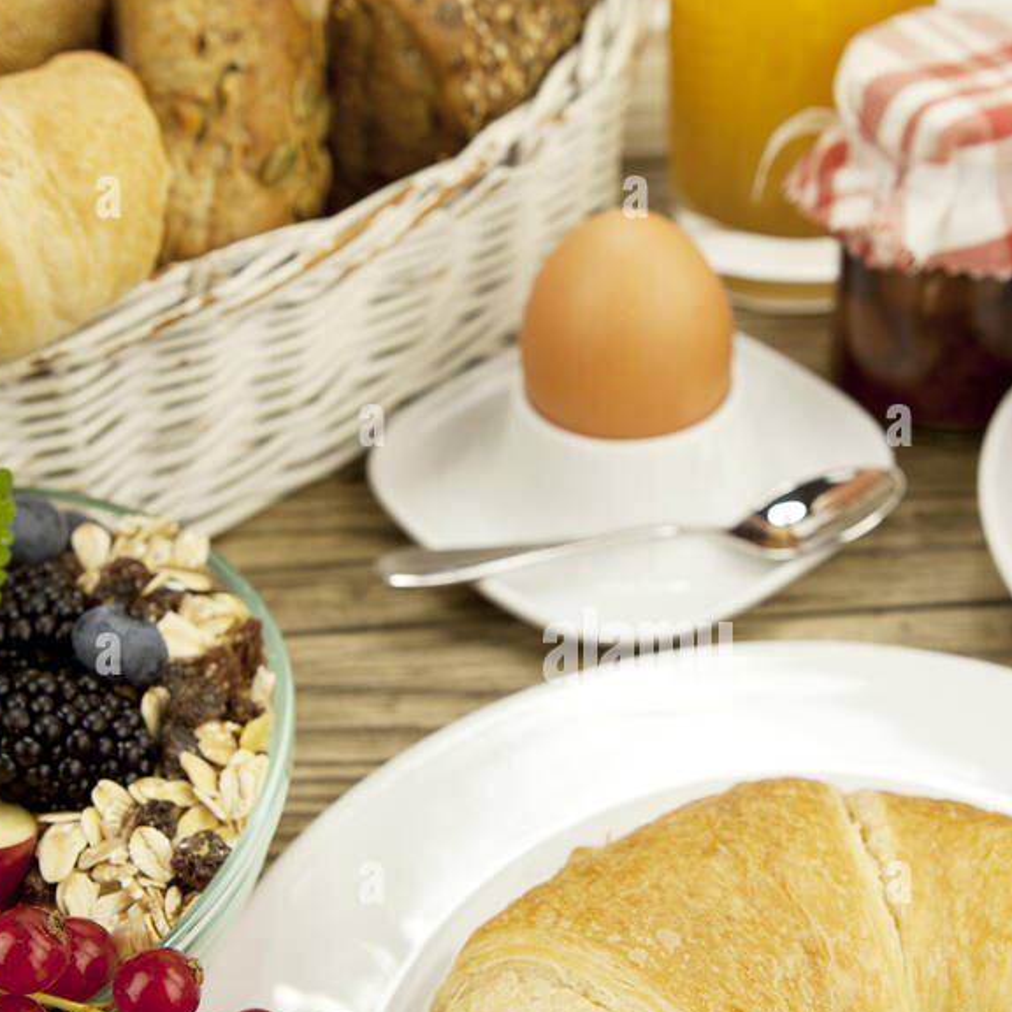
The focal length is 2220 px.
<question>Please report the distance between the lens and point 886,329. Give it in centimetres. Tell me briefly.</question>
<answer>Point 886,329 has a depth from the camera of 50.3 centimetres.</answer>
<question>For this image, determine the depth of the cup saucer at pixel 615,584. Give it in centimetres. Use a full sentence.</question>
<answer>From the lens, the cup saucer at pixel 615,584 is about 46.8 centimetres away.</answer>
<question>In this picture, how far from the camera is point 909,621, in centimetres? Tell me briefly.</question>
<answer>The image puts point 909,621 at a depth of 47.3 centimetres.</answer>
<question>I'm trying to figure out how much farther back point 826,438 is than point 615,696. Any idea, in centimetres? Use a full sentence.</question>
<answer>The difference in camera distance, point 826,438 minus point 615,696, is 7.1 centimetres.</answer>
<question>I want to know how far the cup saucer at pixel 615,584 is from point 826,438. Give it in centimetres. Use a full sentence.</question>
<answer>Measured in 3D, the distance from the cup saucer at pixel 615,584 to point 826,438 is 7.0 centimetres.</answer>
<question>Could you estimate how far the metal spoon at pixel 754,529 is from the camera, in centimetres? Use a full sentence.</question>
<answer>Measured from the camera, the metal spoon at pixel 754,529 is 47.3 centimetres away.</answer>
